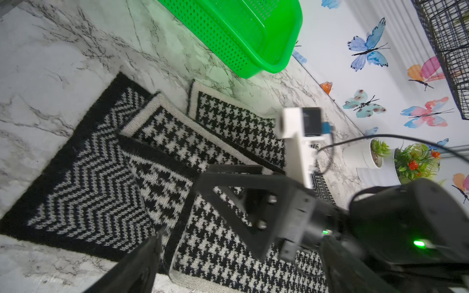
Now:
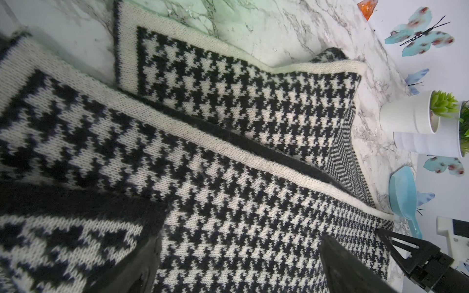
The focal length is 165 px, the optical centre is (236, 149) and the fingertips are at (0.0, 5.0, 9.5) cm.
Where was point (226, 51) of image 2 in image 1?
[239, 105]
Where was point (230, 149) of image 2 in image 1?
[238, 154]
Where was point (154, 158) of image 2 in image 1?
[201, 150]
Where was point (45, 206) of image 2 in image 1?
[160, 160]
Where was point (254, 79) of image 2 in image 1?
[253, 120]
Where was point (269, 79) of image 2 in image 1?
[261, 120]
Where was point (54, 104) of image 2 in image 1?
[163, 120]
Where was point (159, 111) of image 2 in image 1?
[205, 129]
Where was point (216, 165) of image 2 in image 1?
[230, 161]
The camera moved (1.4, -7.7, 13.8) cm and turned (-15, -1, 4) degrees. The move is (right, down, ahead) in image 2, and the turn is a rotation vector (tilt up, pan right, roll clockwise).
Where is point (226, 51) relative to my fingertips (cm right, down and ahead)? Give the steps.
Same point in image 1: (239, 105)
Lens distortion: small, but non-square pixels can throw off triangulation
Depth by eye ≈ 20.3 cm
Right of the camera ≈ -1.2 cm
Down from the camera ≈ -11.4 cm
Offset = (right, down, depth) − fingertips = (-1.2, -11.4, 20.3) − (0.0, 5.0, 9.5) = (-1.2, -16.4, 10.8) cm
Would the fingertips close on that exact spot? no
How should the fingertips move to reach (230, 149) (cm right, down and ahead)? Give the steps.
Same point in image 1: (238, 154)
Lens distortion: small
With the camera's turn undone = (238, 154) rotated by (15, 1, -4) degrees = (240, 110)
Disparity in y = 110 − 149 = -39 px
Pixels from centre = 110 − 149 = -39 px
Depth = (focal length × move down − pixels from centre × move ahead) ÷ disparity = (165 × (-7.7) − (-39) × 13.8) ÷ (-39) = (-1270.5 − (-538.2)) ÷ (-39) = -732.3 ÷ (-39) = 18.8 cm
Right of the camera = (x − centre x) × depth ÷ focal length = (230 − 236) × 18.8 ÷ 165 = -0.7 cm
Down from the camera = (y − centre y) × depth ÷ focal length = (149 − 149) × 18.8 ÷ 165 = 0.0 cm
Offset = (right, down, depth) − fingertips = (-0.7, 0.0, 18.8) − (0.0, 5.0, 9.5) = (-0.7, -5.0, 9.3) cm
Would the fingertips close on that exact spot? no
